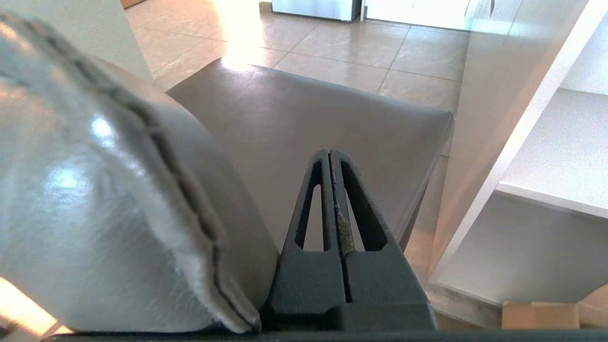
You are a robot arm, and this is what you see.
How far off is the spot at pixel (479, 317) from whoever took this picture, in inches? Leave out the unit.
29.7
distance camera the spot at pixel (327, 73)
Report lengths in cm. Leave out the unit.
155.7
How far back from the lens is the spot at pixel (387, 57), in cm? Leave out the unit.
164.7
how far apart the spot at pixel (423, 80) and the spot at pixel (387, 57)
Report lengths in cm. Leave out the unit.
27.2
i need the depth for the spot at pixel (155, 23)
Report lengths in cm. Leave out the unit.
206.7
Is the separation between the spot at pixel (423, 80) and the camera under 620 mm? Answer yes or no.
No
